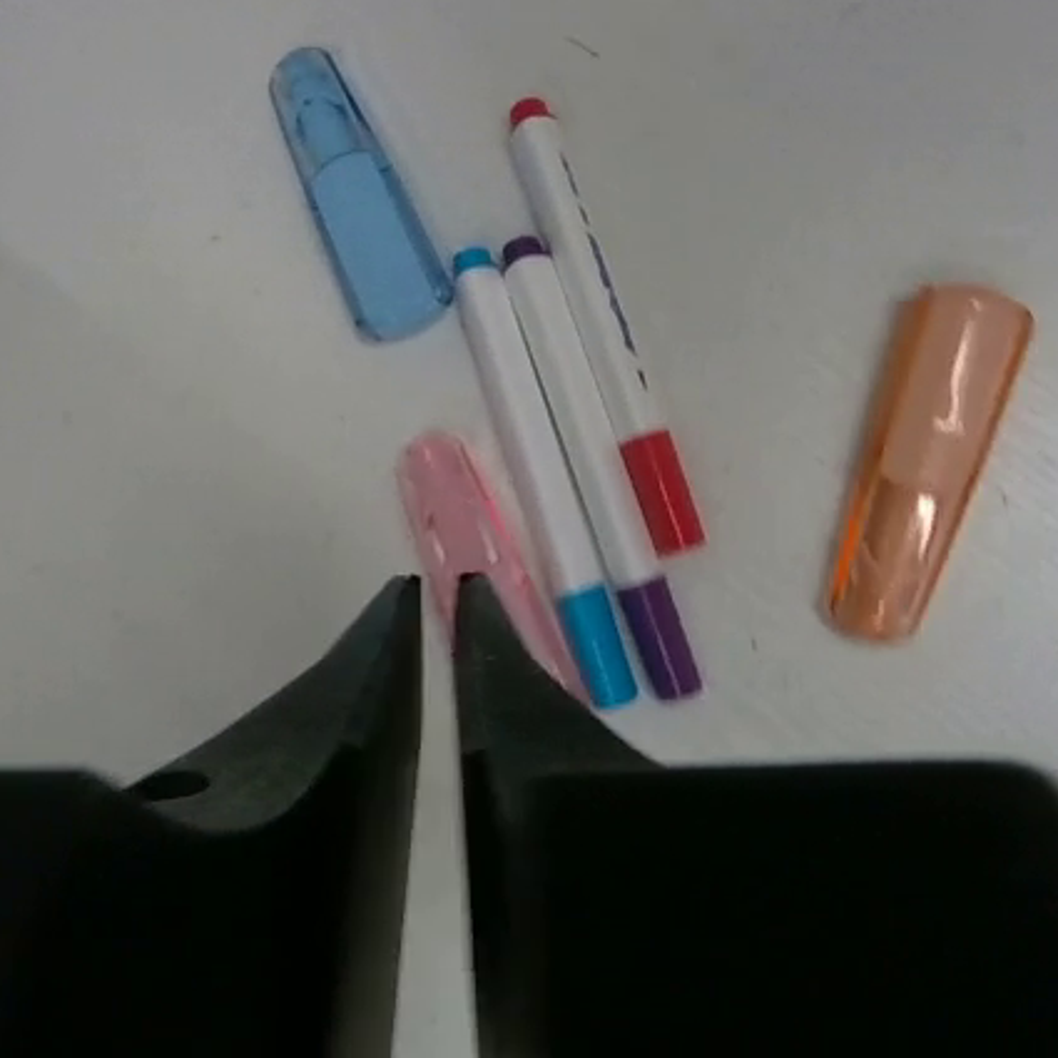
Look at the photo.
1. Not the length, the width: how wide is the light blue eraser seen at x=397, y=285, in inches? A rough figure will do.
1 in
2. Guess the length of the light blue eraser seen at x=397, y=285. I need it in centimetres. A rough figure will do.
8 cm
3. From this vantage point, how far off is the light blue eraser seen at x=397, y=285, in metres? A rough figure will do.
0.25 m
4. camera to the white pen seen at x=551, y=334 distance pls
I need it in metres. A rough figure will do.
0.25 m
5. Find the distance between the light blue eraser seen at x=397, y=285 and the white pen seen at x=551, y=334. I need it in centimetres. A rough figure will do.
4 cm
